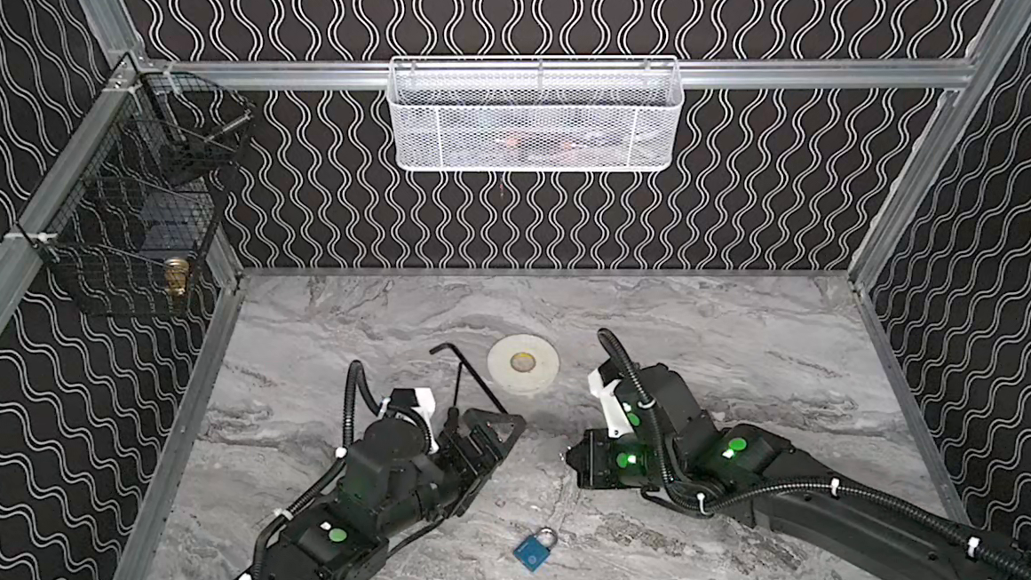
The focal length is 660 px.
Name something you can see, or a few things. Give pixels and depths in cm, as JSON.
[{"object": "white wire basket", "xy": [567, 116], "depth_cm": 61.7}, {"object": "large blue padlock", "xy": [535, 549], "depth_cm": 88.3}, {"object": "black wire basket", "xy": [134, 232], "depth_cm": 95.2}, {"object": "black hex key", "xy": [448, 345], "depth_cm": 111.6}, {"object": "white tape roll", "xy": [524, 365], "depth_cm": 109.1}]
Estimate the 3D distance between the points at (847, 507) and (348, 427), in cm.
41.9
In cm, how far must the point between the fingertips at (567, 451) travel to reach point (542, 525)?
15.5
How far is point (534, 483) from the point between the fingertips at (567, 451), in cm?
16.0
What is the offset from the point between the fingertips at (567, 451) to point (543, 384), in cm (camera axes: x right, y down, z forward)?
-1.9, -6.9, 23.4
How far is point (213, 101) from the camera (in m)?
1.004
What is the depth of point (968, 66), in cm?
93.5
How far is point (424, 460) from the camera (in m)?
0.604
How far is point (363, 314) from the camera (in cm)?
116.4
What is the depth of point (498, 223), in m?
1.185
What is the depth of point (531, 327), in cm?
114.7
